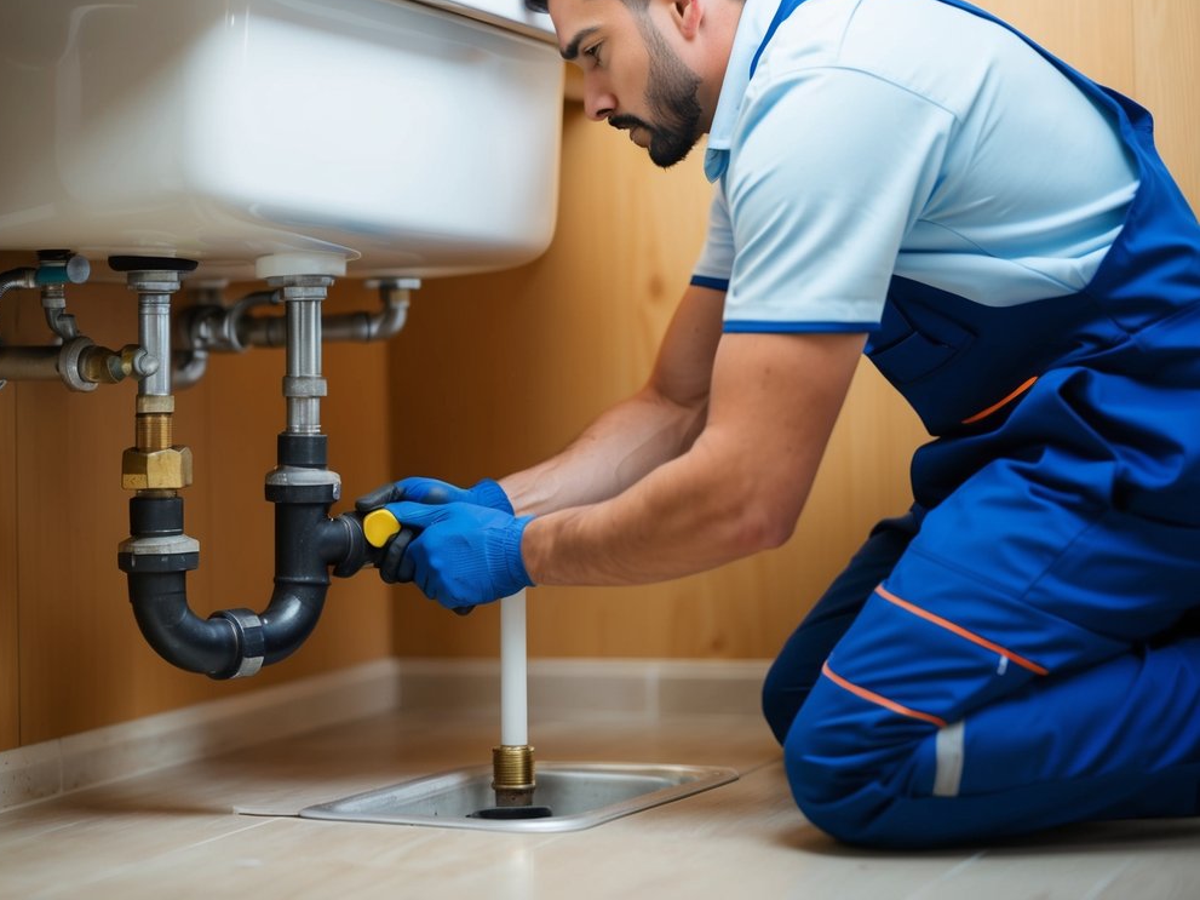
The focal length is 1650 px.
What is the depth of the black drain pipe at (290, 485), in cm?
126.6
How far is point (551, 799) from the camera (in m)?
1.41
